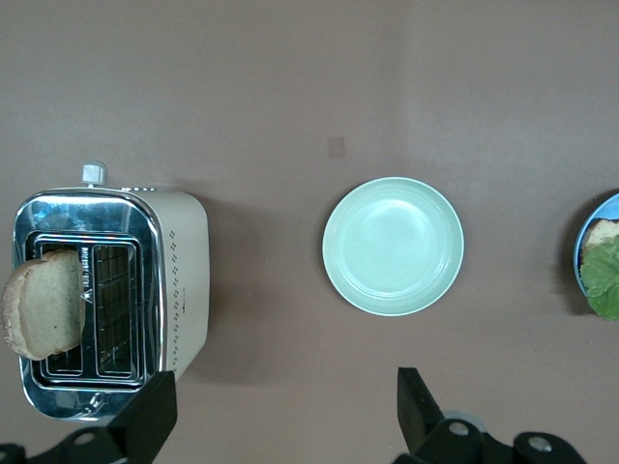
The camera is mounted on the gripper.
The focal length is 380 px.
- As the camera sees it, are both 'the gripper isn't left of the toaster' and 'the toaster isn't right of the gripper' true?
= yes
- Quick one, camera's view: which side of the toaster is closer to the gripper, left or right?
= right
